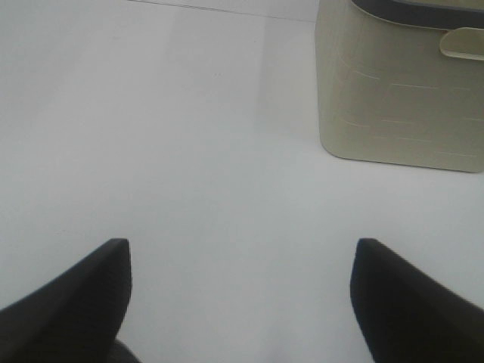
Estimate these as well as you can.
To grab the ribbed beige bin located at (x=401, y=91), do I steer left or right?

right

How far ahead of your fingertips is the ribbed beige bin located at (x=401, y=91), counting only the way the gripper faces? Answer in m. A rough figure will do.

0.28

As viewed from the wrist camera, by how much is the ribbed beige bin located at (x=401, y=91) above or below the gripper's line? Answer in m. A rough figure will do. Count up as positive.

0.01

